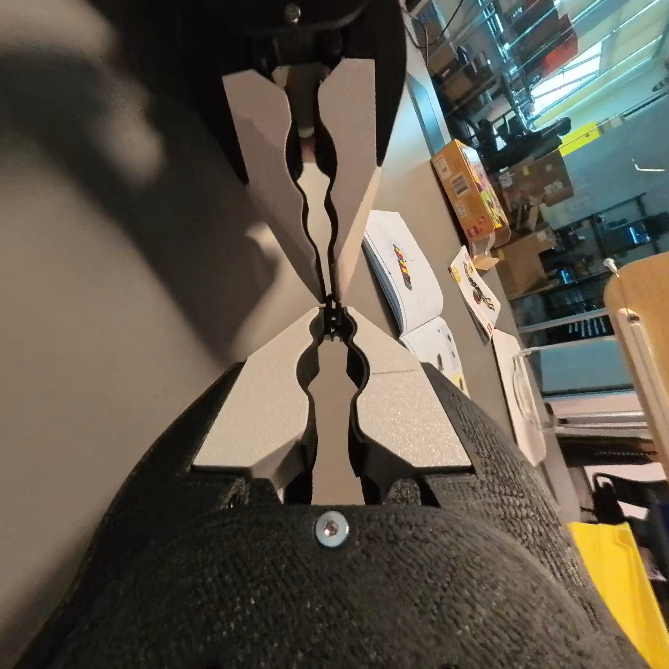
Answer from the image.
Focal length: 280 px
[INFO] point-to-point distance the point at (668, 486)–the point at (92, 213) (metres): 3.4
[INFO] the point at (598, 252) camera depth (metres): 4.8
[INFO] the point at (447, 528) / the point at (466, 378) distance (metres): 0.3
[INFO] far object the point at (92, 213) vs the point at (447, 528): point at (92, 213)
